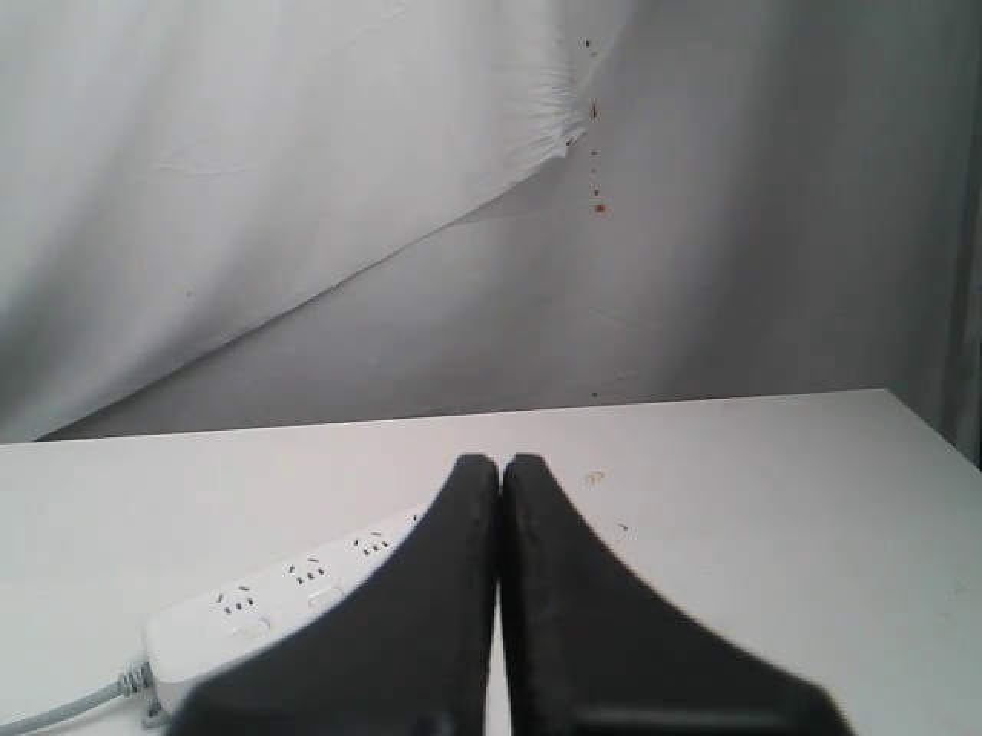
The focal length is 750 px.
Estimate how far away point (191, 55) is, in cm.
84.3
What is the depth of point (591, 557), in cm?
8.5
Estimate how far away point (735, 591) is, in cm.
45.6
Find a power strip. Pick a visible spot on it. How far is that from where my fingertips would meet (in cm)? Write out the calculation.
Where the fingertips would meet: at (499, 547), depth ≈ 12.0 cm
Power strip: at (209, 632), depth ≈ 40.9 cm
Forward = object depth - fingertip depth = 40.9 - 12.0 = 28.9 cm
Right of the fingertips ≈ -15.2 cm
Down from the fingertips ≈ 12.6 cm
Straight-line distance = sqrt(forward^2 + right^2 + down^2) = sqrt(28.9^2 + (-15.2)^2 + 12.6^2) = 35.0 cm
